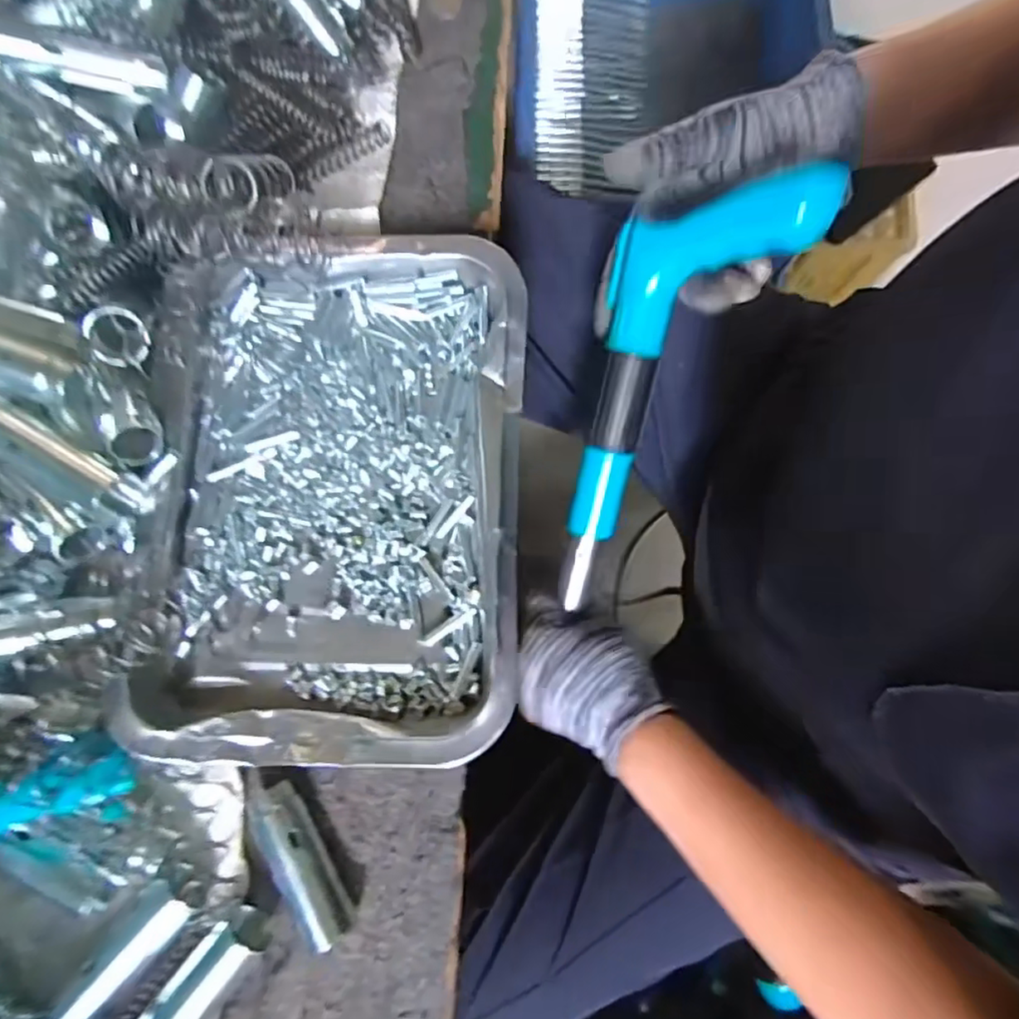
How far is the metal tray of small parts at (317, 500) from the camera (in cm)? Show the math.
Endpoints: (328, 239), (328, 767)
Actual span ≈ 25.9 cm
Apparent span = 767 − 239 = 528 px
Focal length ≈ 620 px
Distance from the camera = focal length × actual span / apparent span = 620 × 25.9 / 528 = 30.4 cm
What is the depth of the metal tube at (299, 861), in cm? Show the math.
Endpoints: (251, 769), (337, 941)
Actual span ≈ 8.6 cm
Apparent span = √((337 − 251)² + (941 − 769)²) = 192 px
Distance from the camera = focal length × actual span / apparent span = 620 × 8.6 / 192 = 27.8 cm
